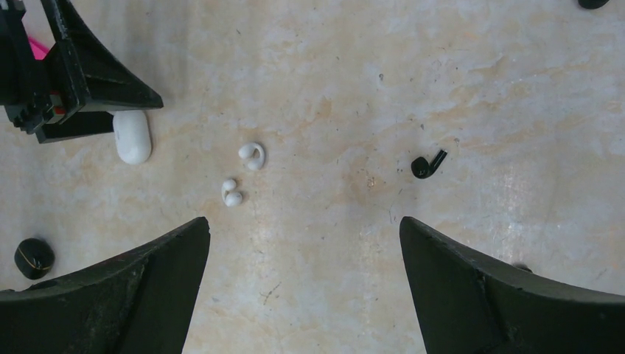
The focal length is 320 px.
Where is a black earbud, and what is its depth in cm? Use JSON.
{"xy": [426, 165], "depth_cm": 25.9}
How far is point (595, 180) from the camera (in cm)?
22.8
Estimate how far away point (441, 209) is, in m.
0.264
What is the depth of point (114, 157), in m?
0.389
